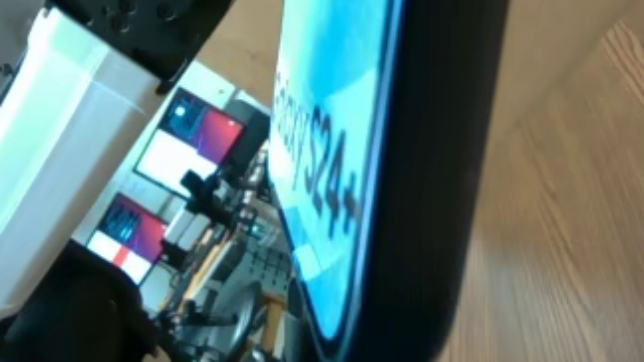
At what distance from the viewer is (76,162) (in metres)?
0.273

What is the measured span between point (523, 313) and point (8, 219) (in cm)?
49.8

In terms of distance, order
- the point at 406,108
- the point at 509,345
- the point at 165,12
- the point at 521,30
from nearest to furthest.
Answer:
the point at 406,108
the point at 165,12
the point at 509,345
the point at 521,30

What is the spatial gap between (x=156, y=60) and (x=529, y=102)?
709 millimetres

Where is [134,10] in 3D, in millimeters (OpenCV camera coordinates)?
(-68, -62, 231)

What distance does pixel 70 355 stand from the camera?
0.352m

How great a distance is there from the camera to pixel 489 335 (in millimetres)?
670

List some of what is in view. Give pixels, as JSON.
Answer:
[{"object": "phone", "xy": [378, 54]}]

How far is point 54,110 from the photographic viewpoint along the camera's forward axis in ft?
0.855

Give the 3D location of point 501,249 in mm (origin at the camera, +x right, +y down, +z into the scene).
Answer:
(204, 77, 733)

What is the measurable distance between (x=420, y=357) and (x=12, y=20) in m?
4.888

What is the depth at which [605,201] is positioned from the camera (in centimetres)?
61.4

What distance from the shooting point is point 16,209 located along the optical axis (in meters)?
0.289

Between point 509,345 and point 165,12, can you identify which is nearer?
point 165,12

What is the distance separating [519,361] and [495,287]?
0.374 feet

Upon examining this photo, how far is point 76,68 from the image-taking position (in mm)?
249

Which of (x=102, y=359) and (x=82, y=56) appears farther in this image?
(x=102, y=359)

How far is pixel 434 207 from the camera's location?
0.165ft
